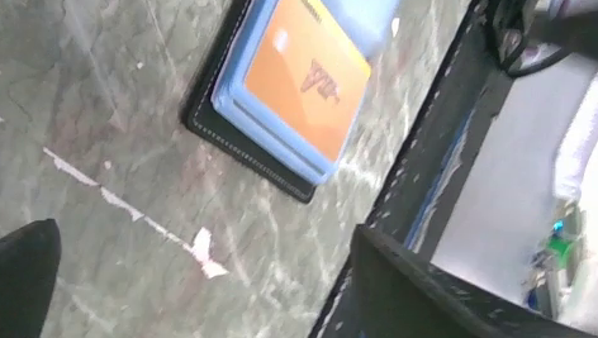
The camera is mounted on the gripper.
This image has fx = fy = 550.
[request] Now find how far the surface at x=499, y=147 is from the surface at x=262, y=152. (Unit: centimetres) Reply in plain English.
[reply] The surface at x=262, y=152 and the surface at x=499, y=147 sit about 36.3 cm from each other.
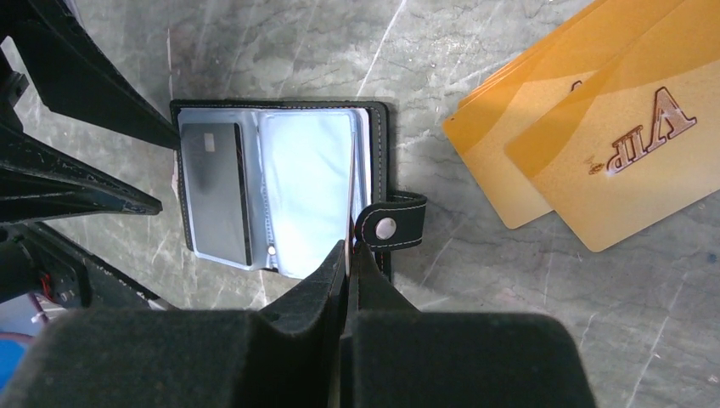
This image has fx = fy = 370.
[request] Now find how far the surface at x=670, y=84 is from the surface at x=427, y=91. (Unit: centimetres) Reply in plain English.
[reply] The surface at x=427, y=91 and the surface at x=670, y=84 sit about 8.3 cm from each other.
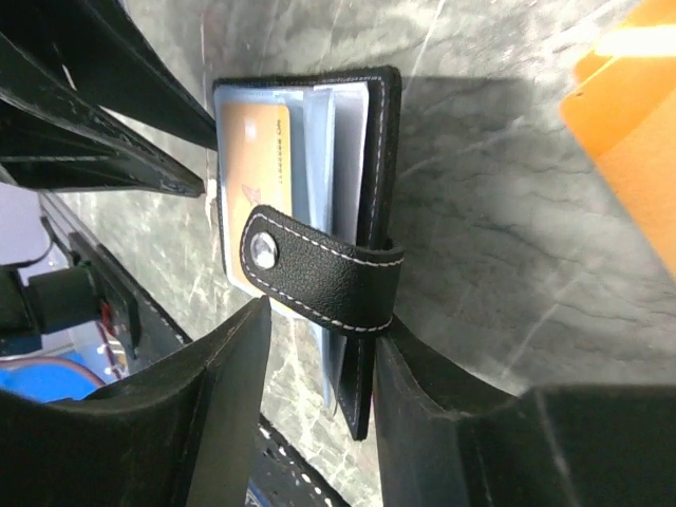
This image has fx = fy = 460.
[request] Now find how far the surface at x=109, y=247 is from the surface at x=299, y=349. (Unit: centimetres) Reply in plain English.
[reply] The surface at x=299, y=349 and the surface at x=109, y=247 sit about 31.7 cm from each other.
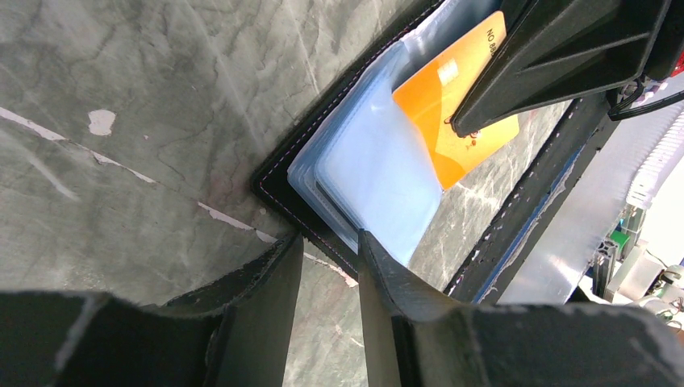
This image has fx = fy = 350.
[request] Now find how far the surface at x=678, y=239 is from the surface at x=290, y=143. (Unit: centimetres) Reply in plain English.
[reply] The surface at x=290, y=143 and the surface at x=678, y=239 sit about 109.8 cm from each other.
